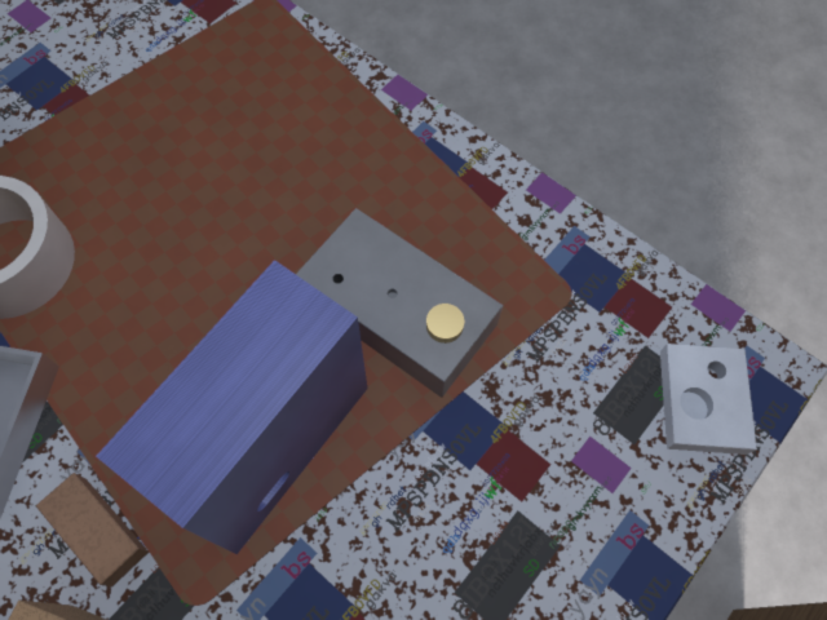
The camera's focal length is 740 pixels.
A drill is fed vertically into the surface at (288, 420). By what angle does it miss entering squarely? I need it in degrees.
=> 90°
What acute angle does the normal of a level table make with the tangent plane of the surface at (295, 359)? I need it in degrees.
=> 90°
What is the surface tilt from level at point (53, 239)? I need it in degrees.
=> 90°
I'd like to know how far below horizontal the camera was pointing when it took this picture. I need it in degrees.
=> 66°
